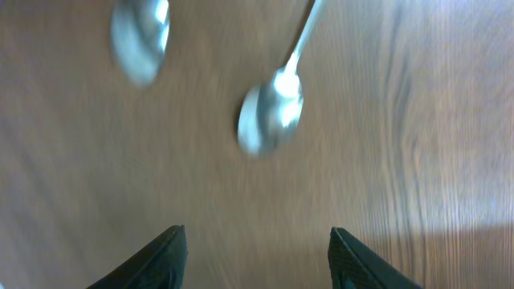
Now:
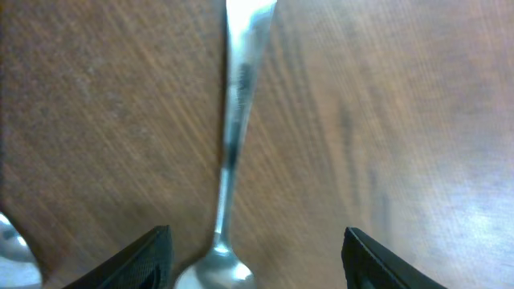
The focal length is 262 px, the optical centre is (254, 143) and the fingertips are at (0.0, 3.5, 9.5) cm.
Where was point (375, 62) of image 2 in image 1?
out of view
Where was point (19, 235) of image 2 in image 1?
[167, 32]
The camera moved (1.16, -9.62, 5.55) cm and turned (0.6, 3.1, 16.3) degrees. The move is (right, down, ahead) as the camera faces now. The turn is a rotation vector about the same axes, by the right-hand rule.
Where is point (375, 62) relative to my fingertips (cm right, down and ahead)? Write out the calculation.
Same point in image 1: out of view, so can't triangulate
Depth ≈ 11.8 cm
Right of the camera = (x − centre x) × depth ÷ focal length = (375 − 254) × 11.8 ÷ 262 = 5.4 cm
Down from the camera = (y − centre y) × depth ÷ focal length = (62 − 143) × 11.8 ÷ 262 = -3.6 cm
Offset = (right, down, depth) − fingertips = (5.4, -3.6, 11.8) − (0.0, 3.5, 9.5) = (5.4, -7.1, 2.3) cm
Between the fingers? no
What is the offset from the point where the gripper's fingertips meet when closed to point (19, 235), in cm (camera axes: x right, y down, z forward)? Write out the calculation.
Same point in image 1: (167, 32)
Lens distortion: small
Without the rotation = (167, 32) rotated by (-0.6, -3.1, -16.3) degrees = (123, 64)
Parallax in y = 64 − 235 = -171 px
Pixels from centre = 64 − 143 = -79 px
Depth = (focal length × move down − pixels from centre × move ahead) ÷ parallax = (262 × (-9.62) − (-79) × 5.55) ÷ (-171) = (-2520.44 − (-438.45)) ÷ (-171) = -2081.99 ÷ (-171) = 12.2 cm
Right of the camera ≈ -11.1 cm
Down from the camera ≈ 4.4 cm
Offset = (right, down, depth) − fingertips = (-11.1, 4.4, 12.2) − (0.0, 3.5, 9.5) = (-11.1, 0.9, 2.7) cm
Between the fingers? no
